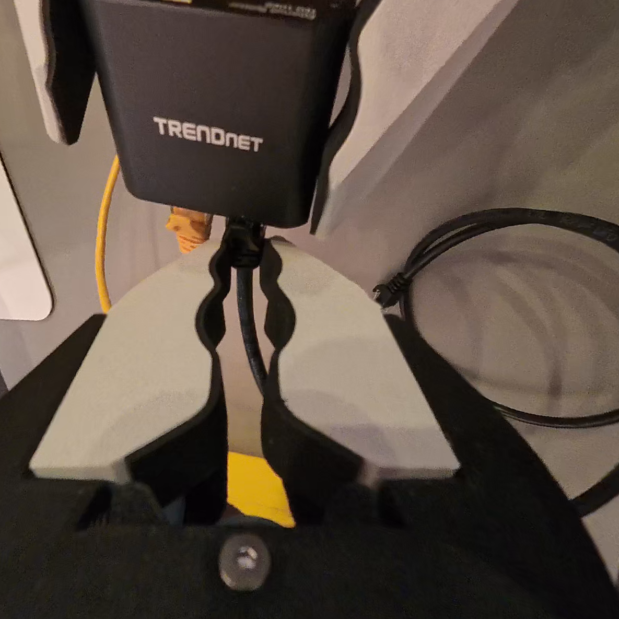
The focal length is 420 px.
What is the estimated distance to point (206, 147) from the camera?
91 millimetres

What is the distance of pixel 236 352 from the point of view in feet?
1.14

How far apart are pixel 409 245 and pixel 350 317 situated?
0.19 meters

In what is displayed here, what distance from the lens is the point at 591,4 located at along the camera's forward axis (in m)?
0.20

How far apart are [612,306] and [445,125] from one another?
14.0 cm

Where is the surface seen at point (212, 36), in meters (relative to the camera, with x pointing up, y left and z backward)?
(0.050, 0.018, -0.071)

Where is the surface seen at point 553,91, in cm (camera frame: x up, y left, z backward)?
(11.0, -11.9, -22.1)

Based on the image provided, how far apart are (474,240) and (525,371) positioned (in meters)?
0.10

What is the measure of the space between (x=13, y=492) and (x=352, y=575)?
1.85 inches

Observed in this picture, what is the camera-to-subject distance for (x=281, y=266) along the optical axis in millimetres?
108

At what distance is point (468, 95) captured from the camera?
228mm

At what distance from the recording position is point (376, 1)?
0.219 ft

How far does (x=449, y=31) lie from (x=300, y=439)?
2.76 inches

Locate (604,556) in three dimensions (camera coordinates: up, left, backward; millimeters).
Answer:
(-173, -204, -355)

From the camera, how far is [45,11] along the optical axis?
70mm

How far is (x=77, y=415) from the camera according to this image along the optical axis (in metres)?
0.07

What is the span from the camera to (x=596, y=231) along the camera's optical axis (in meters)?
0.22
